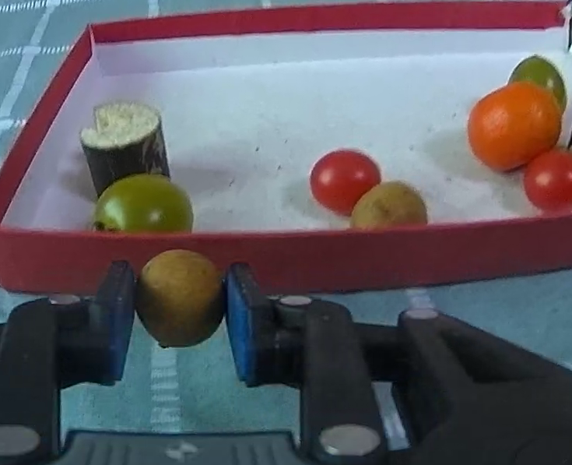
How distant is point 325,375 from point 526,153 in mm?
186

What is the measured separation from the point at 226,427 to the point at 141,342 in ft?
0.144

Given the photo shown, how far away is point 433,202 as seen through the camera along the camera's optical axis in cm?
23.8

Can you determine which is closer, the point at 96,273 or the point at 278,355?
the point at 278,355

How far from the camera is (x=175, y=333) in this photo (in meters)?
0.124

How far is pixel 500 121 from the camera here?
23.0cm

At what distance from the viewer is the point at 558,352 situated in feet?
0.587

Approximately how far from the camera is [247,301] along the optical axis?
0.356ft

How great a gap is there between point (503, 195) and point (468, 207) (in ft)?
0.066

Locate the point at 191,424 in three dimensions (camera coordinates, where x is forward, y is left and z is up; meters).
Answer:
(0.165, 0.026, -0.057)

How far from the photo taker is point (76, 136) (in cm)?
27.9

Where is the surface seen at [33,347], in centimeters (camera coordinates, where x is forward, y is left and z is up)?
(7.9, 3.6, -1.8)

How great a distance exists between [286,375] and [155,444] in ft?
0.129

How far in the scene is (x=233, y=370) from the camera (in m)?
0.179

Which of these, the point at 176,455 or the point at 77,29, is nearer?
the point at 176,455

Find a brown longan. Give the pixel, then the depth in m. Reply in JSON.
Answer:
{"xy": [180, 299], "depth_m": 0.123}

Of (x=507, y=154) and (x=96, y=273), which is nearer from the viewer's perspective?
(x=96, y=273)

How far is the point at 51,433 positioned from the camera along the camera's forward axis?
63 mm

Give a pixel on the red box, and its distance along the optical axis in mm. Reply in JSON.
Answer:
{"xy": [353, 256], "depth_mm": 184}
